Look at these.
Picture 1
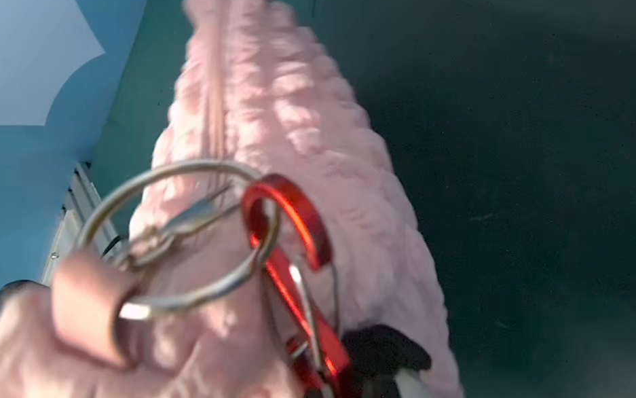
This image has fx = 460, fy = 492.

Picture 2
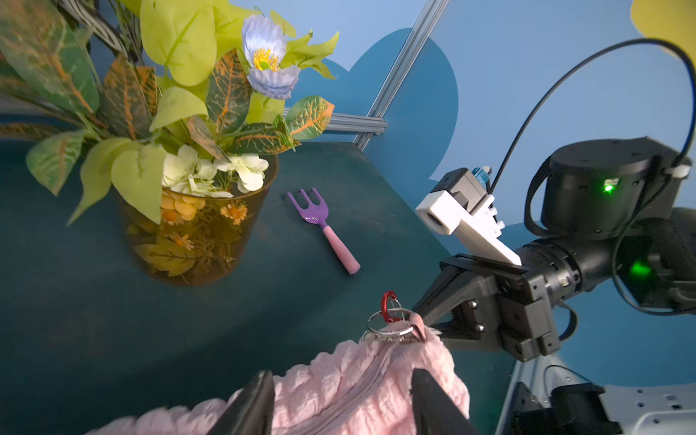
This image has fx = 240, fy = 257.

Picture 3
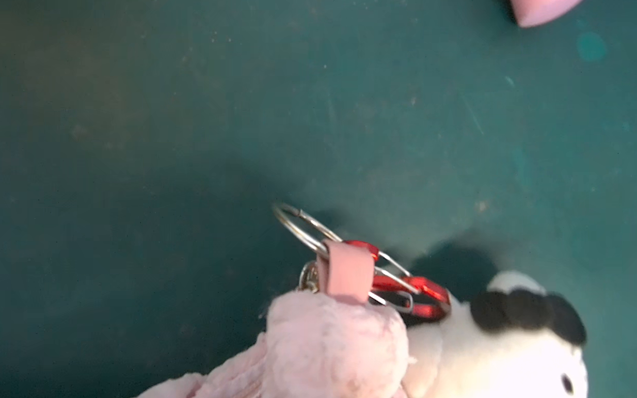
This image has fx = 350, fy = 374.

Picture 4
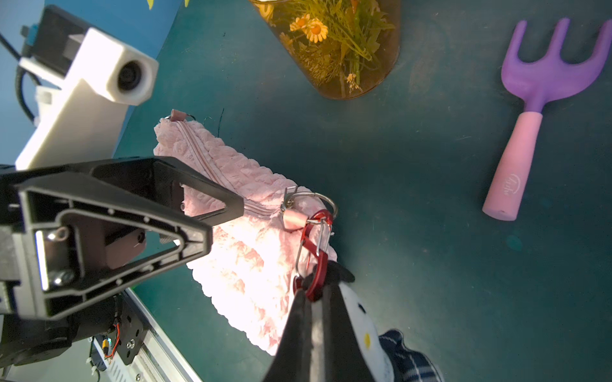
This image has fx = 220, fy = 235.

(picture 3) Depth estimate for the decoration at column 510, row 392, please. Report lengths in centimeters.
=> Approx. 10.7 centimetres
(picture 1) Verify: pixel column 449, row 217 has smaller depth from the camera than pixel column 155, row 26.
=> Yes
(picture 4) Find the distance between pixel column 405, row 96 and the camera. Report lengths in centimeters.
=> Approx. 28.4 centimetres
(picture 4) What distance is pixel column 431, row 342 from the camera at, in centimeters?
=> Approx. 22.9 centimetres
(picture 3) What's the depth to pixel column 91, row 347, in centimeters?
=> Approx. 13.4 centimetres
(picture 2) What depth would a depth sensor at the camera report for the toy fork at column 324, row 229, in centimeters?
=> Approx. 47.2 centimetres
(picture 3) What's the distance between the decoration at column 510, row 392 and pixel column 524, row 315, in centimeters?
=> Approx. 2.3 centimetres
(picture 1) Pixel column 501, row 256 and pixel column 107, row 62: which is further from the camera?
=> Pixel column 107, row 62
